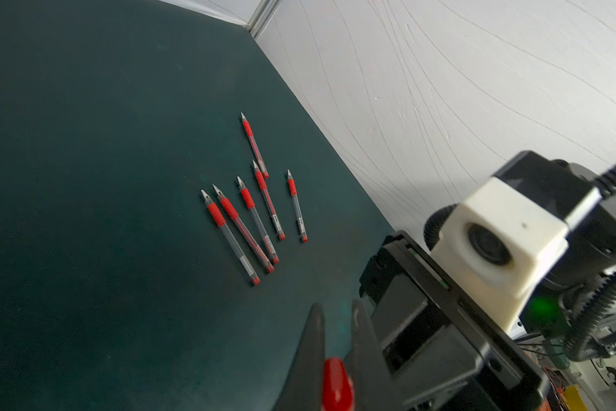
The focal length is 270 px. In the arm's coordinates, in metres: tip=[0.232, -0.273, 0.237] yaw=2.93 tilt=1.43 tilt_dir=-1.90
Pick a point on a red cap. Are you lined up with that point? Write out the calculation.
Red cap: pixel (336, 388)
Going straight down, the gripper lands: below the picture
Gap right in the picture ~ -0.003 m
Gap up in the picture ~ -0.020 m (measured in the arm's xy plane; from this camera angle, the point appears above the landing spot)
Picture right, in the arm's axes = (cos(yaw), sin(yaw)) = (cos(2.93), sin(2.93)) = (-0.978, 0.210)
Picture up, in the arm's axes = (-sin(yaw), cos(yaw)) = (-0.210, -0.978)
Move = gap right * picture right + gap up * picture up = -0.003 * (-0.978, 0.210) + (-0.020) * (-0.210, -0.978) = (0.007, 0.019) m
New position = tip + move = (0.232, -0.273) + (0.007, 0.019) = (0.239, -0.254) m
Length of the move = sqrt(0.007**2 + 0.019**2) = 0.02025 m
Lined up (within 0.02 m)? 0.02025 >= 0.02, so no
